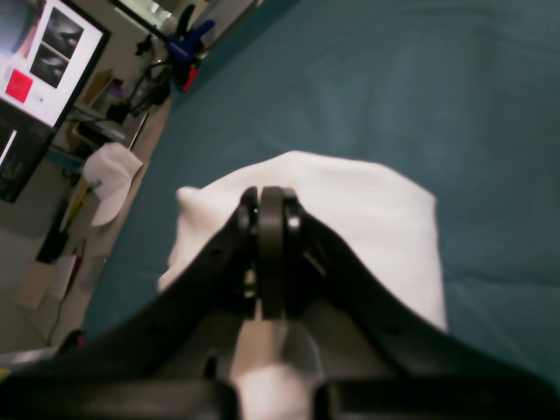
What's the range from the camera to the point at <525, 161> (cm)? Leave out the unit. 15.0
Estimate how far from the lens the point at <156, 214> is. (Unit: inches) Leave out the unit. 17.5
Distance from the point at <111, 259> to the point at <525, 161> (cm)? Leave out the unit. 53.3
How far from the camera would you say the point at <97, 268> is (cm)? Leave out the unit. 54.4
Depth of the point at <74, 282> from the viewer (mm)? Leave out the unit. 604
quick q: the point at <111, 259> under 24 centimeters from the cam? nope
